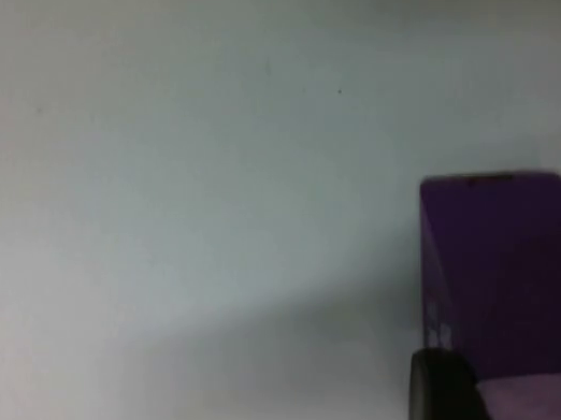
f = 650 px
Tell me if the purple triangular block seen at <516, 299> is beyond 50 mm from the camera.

Yes.

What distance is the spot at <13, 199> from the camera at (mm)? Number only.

129

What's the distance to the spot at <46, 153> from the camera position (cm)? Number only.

12.9

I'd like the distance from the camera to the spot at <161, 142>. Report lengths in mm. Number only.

131

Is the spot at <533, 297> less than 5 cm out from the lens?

No.

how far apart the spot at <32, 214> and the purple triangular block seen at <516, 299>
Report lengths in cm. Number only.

9.3

